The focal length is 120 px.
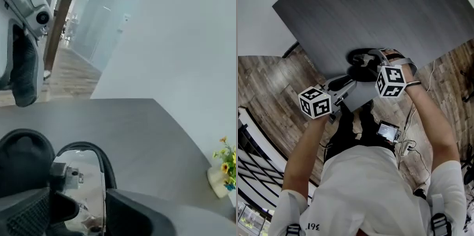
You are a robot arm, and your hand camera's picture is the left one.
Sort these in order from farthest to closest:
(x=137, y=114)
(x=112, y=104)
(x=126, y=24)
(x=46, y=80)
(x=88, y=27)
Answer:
1. (x=88, y=27)
2. (x=46, y=80)
3. (x=126, y=24)
4. (x=137, y=114)
5. (x=112, y=104)

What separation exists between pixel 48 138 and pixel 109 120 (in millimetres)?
163

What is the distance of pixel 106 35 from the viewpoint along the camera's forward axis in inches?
112.12

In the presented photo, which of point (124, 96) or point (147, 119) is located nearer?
point (147, 119)

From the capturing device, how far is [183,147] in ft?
1.450

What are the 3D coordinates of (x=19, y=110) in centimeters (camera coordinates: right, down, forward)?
(-17.6, -1.9, 16.6)

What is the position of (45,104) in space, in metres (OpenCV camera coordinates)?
(-0.148, -0.031, 0.214)

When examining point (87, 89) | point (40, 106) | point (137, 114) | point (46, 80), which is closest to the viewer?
point (40, 106)

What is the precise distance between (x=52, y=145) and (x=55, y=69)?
7.735 ft

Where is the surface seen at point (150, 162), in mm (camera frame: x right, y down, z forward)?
(77, 100, 271)

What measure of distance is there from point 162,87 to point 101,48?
2.956 m

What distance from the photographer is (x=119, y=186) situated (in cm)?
18.3

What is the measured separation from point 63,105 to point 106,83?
26.04 inches

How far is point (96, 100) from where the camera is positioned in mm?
334

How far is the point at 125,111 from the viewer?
385 mm

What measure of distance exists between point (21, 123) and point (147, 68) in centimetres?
67.7

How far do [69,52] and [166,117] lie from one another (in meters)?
3.919

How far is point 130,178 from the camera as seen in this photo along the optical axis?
0.208 meters

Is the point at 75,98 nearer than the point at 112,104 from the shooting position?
No

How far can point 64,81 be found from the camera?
184.8 cm

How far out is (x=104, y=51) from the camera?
9.732ft

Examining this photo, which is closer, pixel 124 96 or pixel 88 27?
pixel 124 96

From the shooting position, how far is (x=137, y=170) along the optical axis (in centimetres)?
23.2
